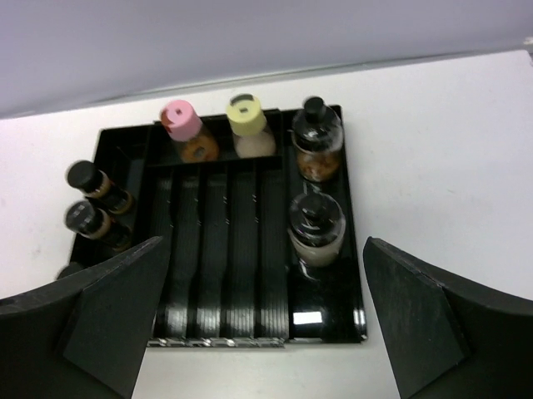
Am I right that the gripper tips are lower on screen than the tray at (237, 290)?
no
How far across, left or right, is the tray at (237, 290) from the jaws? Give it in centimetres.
left 3.5 cm
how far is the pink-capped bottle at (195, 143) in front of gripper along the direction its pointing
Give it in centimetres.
about 28.6 cm
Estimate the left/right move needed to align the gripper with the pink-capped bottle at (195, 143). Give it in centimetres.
left 10.0 cm
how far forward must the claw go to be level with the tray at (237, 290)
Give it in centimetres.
about 11.0 cm
